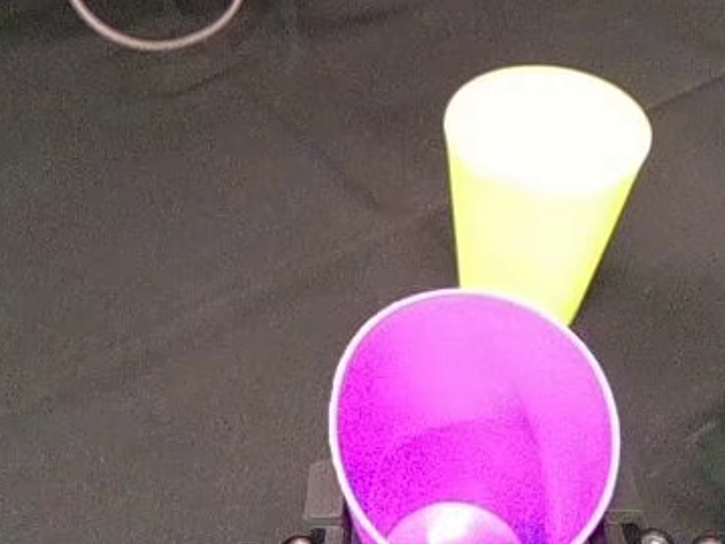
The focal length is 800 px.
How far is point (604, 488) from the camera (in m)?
0.15
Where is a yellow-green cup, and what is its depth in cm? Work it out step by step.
Position in the image: (546, 144)
Edge pixels: (448, 152), (618, 212)
Apparent size = √((618 - 448)² + (212 - 152)²) = 180 px
True size ≈ 5.5 cm
Depth = focal length × true size / apparent size = 800 × 5.5 / 180 = 24.4 cm
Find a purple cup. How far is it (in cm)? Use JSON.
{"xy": [475, 427], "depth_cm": 19.0}
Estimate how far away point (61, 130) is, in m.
0.38
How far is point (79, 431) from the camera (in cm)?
26.0
